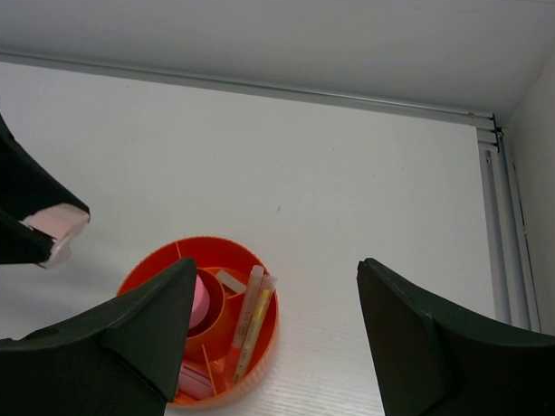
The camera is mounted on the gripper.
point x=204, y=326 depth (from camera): 28.4 cm
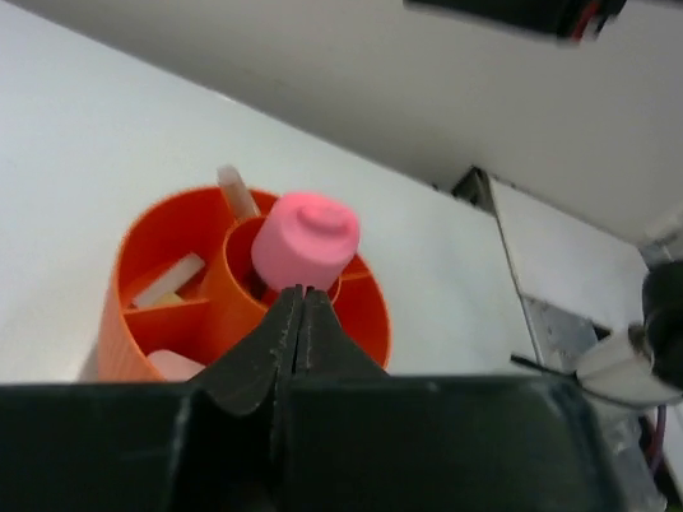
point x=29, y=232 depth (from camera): 31.6 cm
